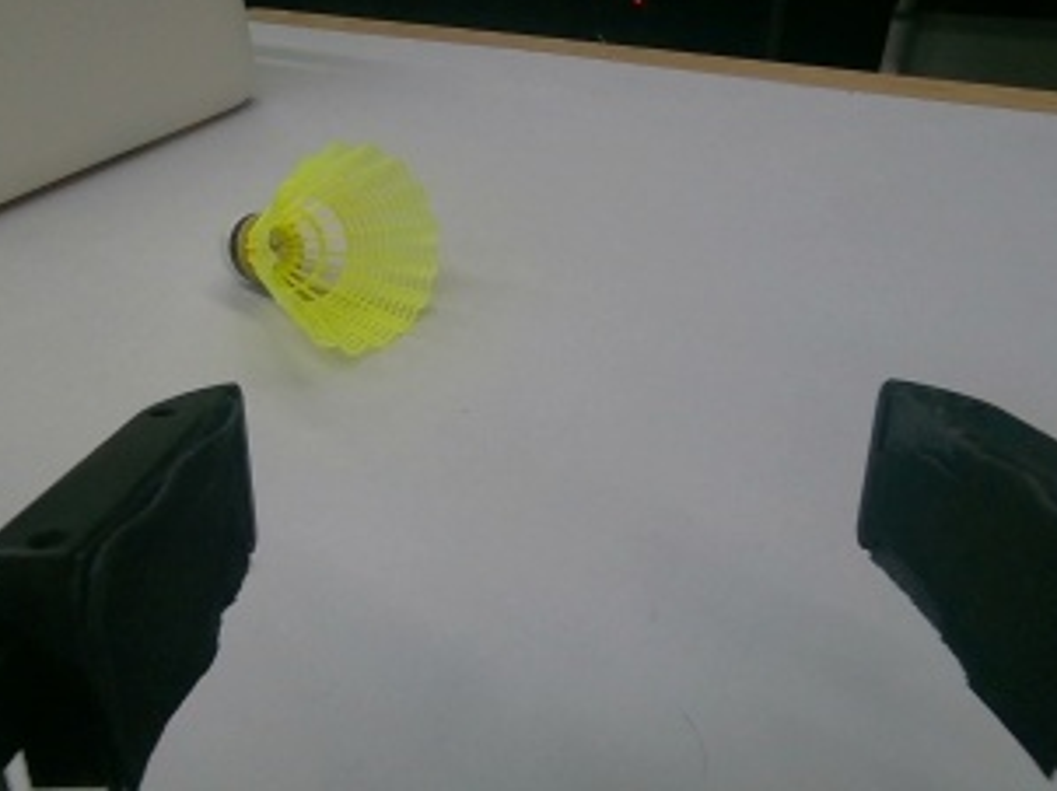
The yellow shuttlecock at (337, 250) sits 26.5 centimetres from the camera.
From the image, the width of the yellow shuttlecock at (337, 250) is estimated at 5.9 centimetres.
